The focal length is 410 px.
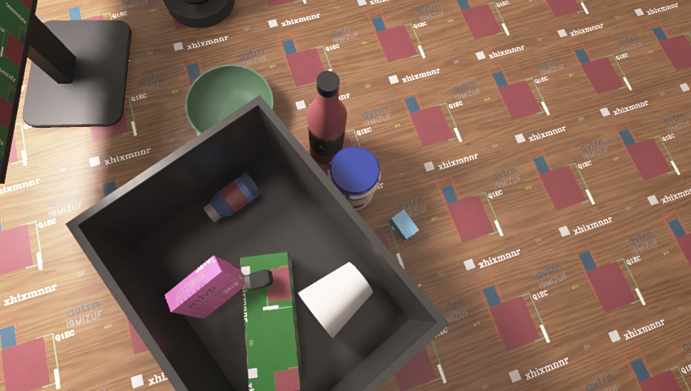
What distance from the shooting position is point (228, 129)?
57.4cm

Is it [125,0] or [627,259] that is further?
[125,0]

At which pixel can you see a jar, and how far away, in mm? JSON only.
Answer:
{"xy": [355, 175], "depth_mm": 621}

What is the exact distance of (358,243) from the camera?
0.62 metres

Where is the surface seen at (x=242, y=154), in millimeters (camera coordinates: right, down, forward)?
(-169, -68, 670)

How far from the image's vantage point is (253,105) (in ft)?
1.88

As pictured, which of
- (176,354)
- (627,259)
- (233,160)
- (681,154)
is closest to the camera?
(176,354)

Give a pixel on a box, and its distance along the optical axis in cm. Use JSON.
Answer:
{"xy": [271, 327], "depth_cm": 58.5}

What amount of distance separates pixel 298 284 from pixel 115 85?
0.49 metres

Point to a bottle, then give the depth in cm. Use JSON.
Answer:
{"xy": [232, 198], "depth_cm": 66.3}

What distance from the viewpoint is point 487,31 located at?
0.83 m

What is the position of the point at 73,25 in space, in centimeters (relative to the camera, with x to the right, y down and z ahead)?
(-51.4, -32.1, 77.2)

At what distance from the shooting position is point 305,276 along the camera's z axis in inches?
26.69

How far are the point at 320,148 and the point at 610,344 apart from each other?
0.58 metres

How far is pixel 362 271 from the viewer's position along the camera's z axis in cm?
68.5

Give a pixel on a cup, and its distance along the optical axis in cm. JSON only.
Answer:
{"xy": [336, 297], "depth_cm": 59.5}

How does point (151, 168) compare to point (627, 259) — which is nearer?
point (151, 168)

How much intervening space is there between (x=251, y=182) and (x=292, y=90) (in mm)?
210

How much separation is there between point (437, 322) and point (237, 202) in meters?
0.36

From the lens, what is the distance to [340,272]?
620 millimetres

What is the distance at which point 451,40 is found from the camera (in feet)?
2.70
